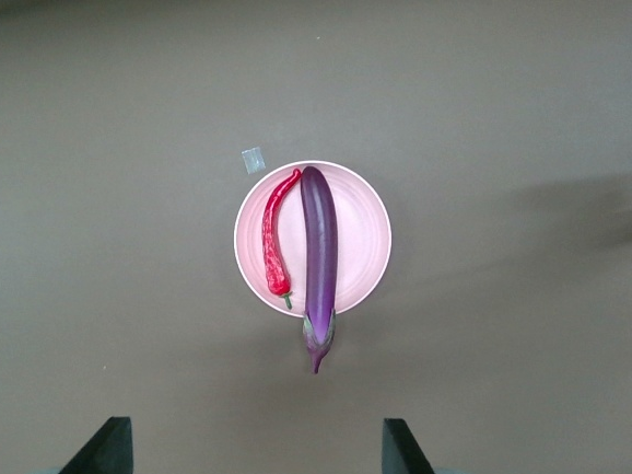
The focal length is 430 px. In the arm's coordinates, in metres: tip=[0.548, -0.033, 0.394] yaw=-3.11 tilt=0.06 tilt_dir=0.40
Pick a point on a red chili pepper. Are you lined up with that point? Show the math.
Red chili pepper: pixel (276, 273)
Where the gripper would land: (294, 281)
Offset right in the image: about -0.023 m
Offset up in the image: about 0.015 m
Image right, in the arm's axes = (cos(yaw), sin(yaw)) = (cos(-3.11), sin(-3.11)) = (-1.000, -0.032)
Image up, in the arm's axes = (-sin(yaw), cos(yaw)) = (0.032, -1.000)
Move = offset right * image right + offset up * image up = -0.023 * (-1.000, -0.032) + 0.015 * (0.032, -1.000) = (0.023, -0.014) m
Goal = tip + move = (0.548, -0.033) + (0.023, -0.014) = (0.571, -0.047) m
Distance to move = sqrt(0.023^2 + (-0.014)^2) = 0.027 m
Lined up (within 0.02 m)? 0.027 >= 0.02, so no
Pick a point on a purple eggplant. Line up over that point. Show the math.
Purple eggplant: pixel (317, 199)
Where the gripper would land: (294, 281)
Offset right in the image: about 0.030 m
Offset up in the image: about 0.104 m
Image right, in the arm's axes = (cos(yaw), sin(yaw)) = (cos(-3.11), sin(-3.11)) = (-1.000, -0.032)
Image up, in the arm's axes = (-sin(yaw), cos(yaw)) = (0.032, -1.000)
Move = offset right * image right + offset up * image up = 0.030 * (-1.000, -0.032) + 0.104 * (0.032, -1.000) = (-0.027, -0.105) m
Goal = tip + move = (0.548, -0.033) + (-0.027, -0.105) = (0.521, -0.138) m
Distance to move = sqrt((-0.027)^2 + (-0.105)^2) = 0.108 m
Lined up already (within 0.02 m)? 0.108 >= 0.02, so no
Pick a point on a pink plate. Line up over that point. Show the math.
Pink plate: pixel (363, 219)
Where the gripper would land: (294, 281)
Offset right in the image: about 0.090 m
Offset up in the image: about 0.080 m
Image right, in the arm's axes = (cos(yaw), sin(yaw)) = (cos(-3.11), sin(-3.11)) = (-1.000, -0.032)
Image up, in the arm's axes = (-sin(yaw), cos(yaw)) = (0.032, -1.000)
Move = offset right * image right + offset up * image up = 0.090 * (-1.000, -0.032) + 0.080 * (0.032, -1.000) = (-0.087, -0.083) m
Goal = tip + move = (0.548, -0.033) + (-0.087, -0.083) = (0.461, -0.116) m
Distance to move = sqrt((-0.087)^2 + (-0.083)^2) = 0.120 m
Lined up already (within 0.02 m)? 0.120 >= 0.02, so no
